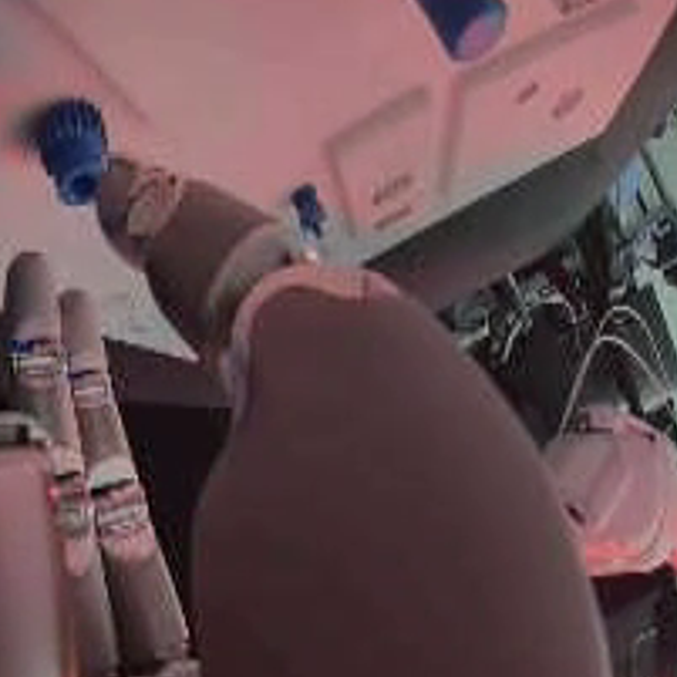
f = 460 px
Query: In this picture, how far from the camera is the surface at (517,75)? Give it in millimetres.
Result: approx. 213 mm
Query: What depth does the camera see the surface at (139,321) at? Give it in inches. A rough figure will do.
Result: approx. 10 in
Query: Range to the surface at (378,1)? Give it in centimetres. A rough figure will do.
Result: approx. 13 cm
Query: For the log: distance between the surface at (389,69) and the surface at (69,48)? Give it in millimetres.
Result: approx. 118 mm
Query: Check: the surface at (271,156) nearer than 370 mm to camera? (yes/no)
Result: yes
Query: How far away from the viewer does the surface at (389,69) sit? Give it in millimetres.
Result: approx. 172 mm
